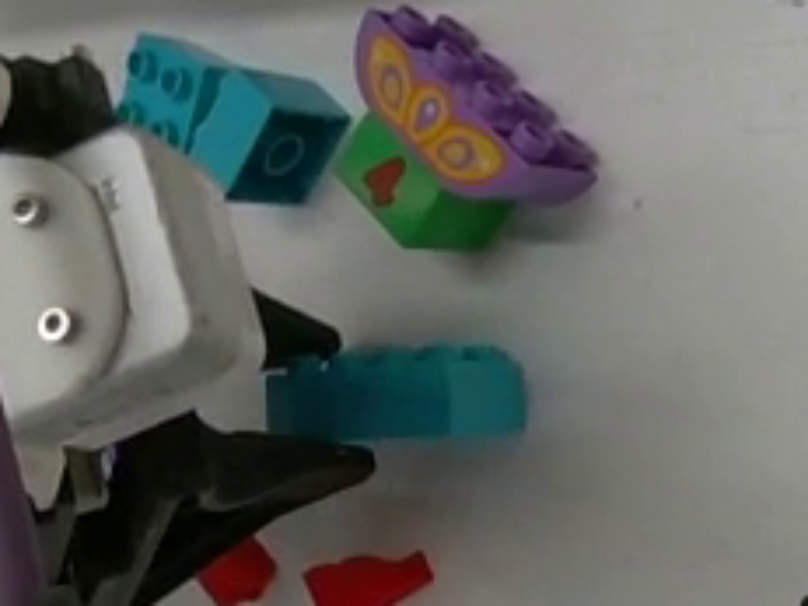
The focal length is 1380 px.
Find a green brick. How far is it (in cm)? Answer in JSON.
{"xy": [417, 215], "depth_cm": 33.6}
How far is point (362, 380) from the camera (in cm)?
35.6
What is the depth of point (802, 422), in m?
0.32
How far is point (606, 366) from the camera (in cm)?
34.7
